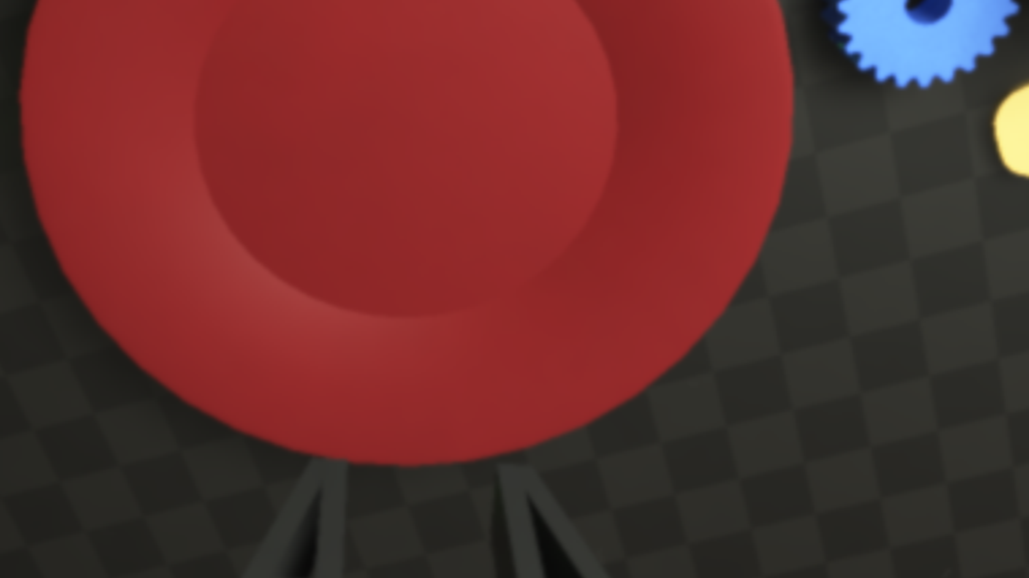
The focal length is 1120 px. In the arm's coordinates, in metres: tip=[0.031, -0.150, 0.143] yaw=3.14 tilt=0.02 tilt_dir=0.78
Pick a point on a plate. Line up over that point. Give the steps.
Plate: at (405, 104)
Spot straight below the gripper: (407, 85)
Offset right in the image ≈ 0.000 m
Offset up in the image ≈ -0.006 m
Image right, in the arm's axes = (cos(yaw), sin(yaw)) = (cos(3.14), sin(3.14)) = (-1.000, 0.002)
Image up, in the arm's axes = (-sin(yaw), cos(yaw)) = (-0.002, -1.000)
Move = offset right × image right + offset up × image up = 0.000 × (-1.000, 0.002) + (-0.006) × (-0.002, -1.000) = (0.000, 0.006) m
Goal = tip + move = (0.031, -0.150) + (0.000, 0.006) = (0.031, -0.144) m
Length of the move = √(0.000² + 0.006²) = 0.006 m
Lined up before moving (within 0.02 m)? 0.006 < 0.02, so yes
